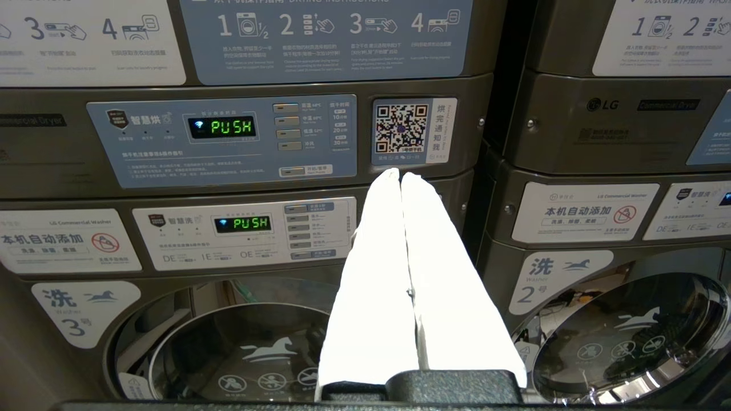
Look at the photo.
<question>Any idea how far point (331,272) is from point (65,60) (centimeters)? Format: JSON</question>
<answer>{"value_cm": 39.2}</answer>
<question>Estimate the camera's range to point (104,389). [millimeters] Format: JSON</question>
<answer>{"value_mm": 698}</answer>
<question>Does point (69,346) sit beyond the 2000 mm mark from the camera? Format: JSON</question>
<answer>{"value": false}</answer>
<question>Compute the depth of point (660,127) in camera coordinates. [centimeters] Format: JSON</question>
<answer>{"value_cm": 47.4}</answer>
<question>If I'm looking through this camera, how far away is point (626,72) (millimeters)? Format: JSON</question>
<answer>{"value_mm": 431}</answer>
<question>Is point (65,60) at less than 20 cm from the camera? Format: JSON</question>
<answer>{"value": false}</answer>
